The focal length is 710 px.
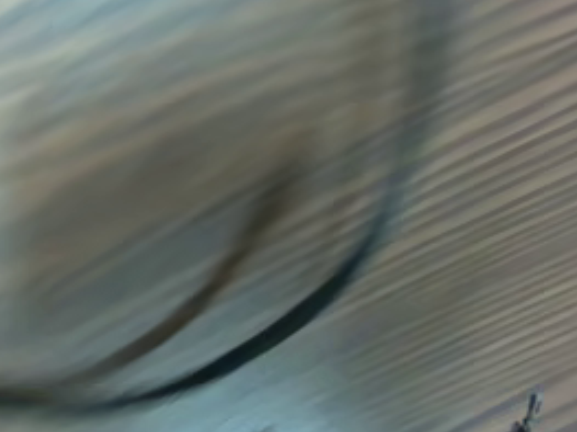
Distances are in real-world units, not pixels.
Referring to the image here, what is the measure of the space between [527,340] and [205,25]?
13.0 centimetres

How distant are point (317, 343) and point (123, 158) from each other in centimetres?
7.7

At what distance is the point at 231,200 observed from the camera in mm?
197

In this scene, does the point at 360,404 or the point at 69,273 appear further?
the point at 360,404

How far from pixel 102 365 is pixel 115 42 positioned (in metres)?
0.091

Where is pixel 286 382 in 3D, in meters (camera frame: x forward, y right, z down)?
(0.211, -0.001, 0.049)

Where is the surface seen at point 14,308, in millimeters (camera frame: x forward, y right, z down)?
(193, -78, 26)

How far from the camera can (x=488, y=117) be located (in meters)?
0.203

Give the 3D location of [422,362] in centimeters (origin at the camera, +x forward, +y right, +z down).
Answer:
(21.6, 3.8, 4.3)

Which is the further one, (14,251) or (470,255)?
(470,255)

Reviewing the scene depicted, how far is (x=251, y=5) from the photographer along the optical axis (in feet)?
0.611

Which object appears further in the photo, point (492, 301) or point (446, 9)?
point (492, 301)

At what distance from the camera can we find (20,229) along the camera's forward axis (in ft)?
0.619

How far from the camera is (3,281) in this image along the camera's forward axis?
19.1 centimetres

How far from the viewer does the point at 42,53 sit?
0.591 feet

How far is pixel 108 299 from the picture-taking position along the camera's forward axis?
0.197 m

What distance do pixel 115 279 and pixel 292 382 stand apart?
0.060 metres

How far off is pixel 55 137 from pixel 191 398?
85 millimetres

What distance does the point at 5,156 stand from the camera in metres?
0.184

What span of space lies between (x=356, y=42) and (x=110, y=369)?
11.4 cm

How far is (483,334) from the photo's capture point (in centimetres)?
21.7
